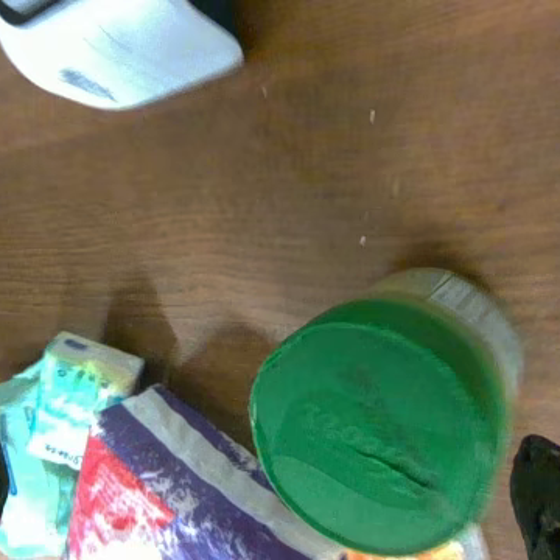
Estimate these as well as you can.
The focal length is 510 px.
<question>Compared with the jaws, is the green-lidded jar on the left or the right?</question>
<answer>right</answer>
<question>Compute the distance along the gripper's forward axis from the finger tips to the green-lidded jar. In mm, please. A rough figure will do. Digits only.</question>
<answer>29</answer>
